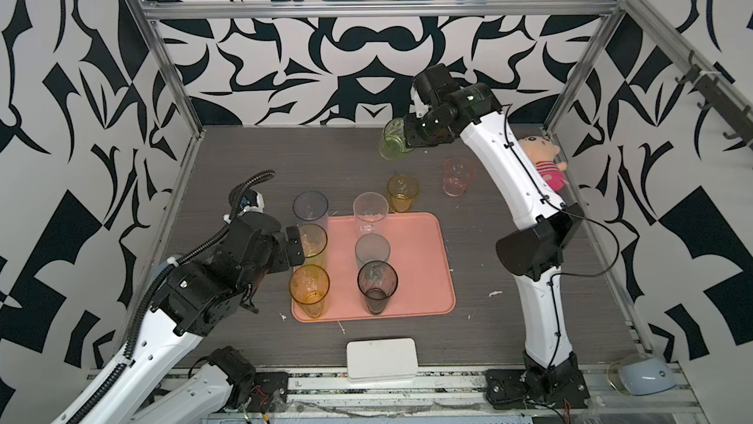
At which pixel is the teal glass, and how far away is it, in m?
(370, 246), 0.847 m
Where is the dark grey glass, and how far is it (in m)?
(377, 281), 0.853 m
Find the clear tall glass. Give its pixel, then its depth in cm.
(370, 209), 92.0 cm
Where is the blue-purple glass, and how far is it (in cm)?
(310, 206), 88.0 cm
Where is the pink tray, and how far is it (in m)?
(418, 247), 1.002 m
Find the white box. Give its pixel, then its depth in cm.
(386, 359), 75.2 cm
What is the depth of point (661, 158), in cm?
83.6
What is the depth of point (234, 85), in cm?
116.0
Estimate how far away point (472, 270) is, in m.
0.93
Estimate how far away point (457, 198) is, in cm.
107.2
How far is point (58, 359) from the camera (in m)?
0.70
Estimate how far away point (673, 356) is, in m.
0.80
